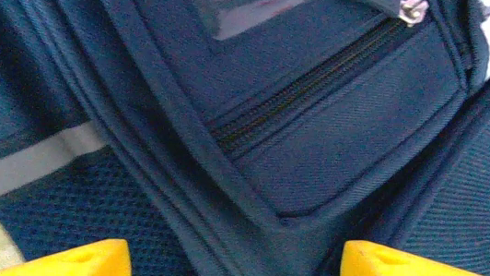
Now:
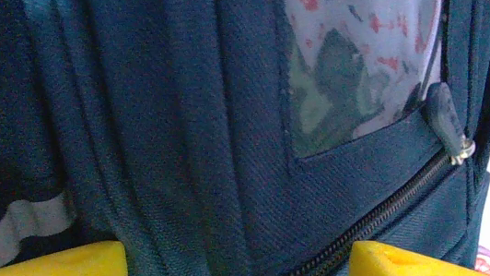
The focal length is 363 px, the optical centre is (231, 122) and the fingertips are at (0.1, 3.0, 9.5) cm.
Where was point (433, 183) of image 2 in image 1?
[391, 43]
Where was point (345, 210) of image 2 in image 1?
[279, 70]
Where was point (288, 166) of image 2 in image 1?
[210, 48]
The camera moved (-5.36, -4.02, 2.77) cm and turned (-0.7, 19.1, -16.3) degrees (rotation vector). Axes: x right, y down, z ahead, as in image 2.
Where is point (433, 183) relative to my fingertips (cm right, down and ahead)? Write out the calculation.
In image 1: (391, 43)
Lens distortion: small
Without the rotation = (391, 43) rotated by (0.7, -19.1, 16.3) degrees = (277, 73)
Parallax in x = 277 − 433 = -156 px
Pixels from centre = 277 − 231 = 46 px
Depth = (focal length × move right − pixels from centre × move ahead) / parallax = (363 × (-5.36) − 46 × 2.77) / (-156) = (-1945.68 − 127.42) / (-156) = -2073.1 / (-156) = 13.3 cm
Right of the camera = (x − centre x) × depth / focal length = (433 − 231) × 13.3 / 363 = 7.4 cm
Down from the camera = (y − centre y) × depth / focal length = (183 − 122) × 13.3 / 363 = 2.2 cm
From the fingertips = (right, down, depth) − fingertips = (7.4, 2.2, 13.3) − (0.1, 3.0, 9.5) = (7.3, -0.8, 3.8) cm
Between the fingers? no
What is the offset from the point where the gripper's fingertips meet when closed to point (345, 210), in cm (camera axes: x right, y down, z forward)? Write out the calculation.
In image 1: (279, 70)
Lens distortion: small
Without the rotation = (279, 70) rotated by (0.7, -19.1, 16.3) degrees = (172, 64)
Parallax in x = 172 − 345 = -173 px
Pixels from centre = 172 − 231 = -59 px
Depth = (focal length × move right − pixels from centre × move ahead) / parallax = (363 × (-5.36) − (-59) × 2.77) / (-173) = (-1945.68 − (-163.43)) / (-173) = -1782.25 / (-173) = 10.3 cm
Right of the camera = (x − centre x) × depth / focal length = (345 − 231) × 10.3 / 363 = 3.2 cm
Down from the camera = (y − centre y) × depth / focal length = (210 − 122) × 10.3 / 363 = 2.5 cm
From the fingertips = (right, down, depth) − fingertips = (3.2, 2.5, 10.3) − (0.1, 3.0, 9.5) = (3.1, -0.5, 0.8) cm
Between the fingers? maybe
